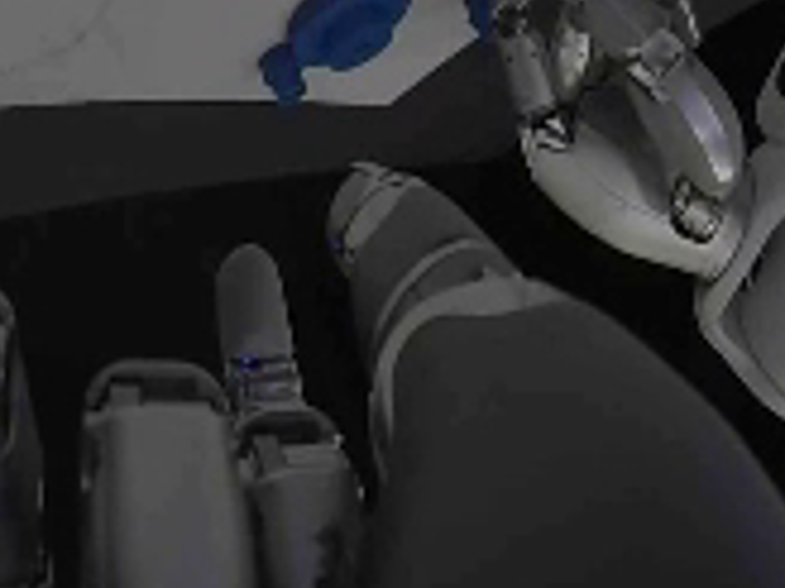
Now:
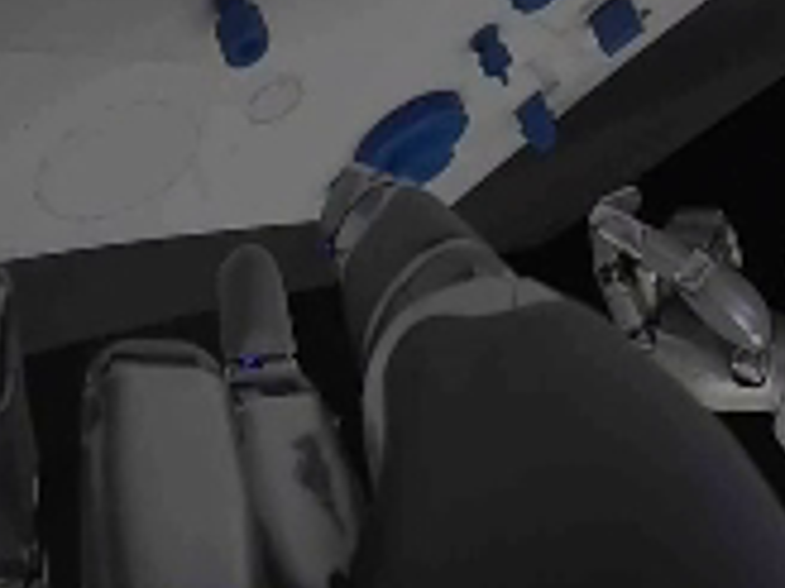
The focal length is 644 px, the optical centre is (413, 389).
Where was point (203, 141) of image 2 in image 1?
out of view
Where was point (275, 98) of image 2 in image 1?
out of view
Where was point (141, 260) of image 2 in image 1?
[53, 127]
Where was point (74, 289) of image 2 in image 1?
out of view
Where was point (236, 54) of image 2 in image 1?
out of view
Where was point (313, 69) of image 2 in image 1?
out of view
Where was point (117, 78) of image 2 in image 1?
out of view
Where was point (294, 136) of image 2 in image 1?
out of view
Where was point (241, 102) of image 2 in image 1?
out of view
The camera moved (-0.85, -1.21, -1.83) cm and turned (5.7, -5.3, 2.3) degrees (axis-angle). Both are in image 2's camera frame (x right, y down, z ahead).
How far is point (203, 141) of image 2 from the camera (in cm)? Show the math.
Match in image 1: out of view, so can't triangulate
Depth: about 23.5 cm
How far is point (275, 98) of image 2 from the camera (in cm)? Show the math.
Match in image 1: out of view, so can't triangulate
Depth: about 23.6 cm
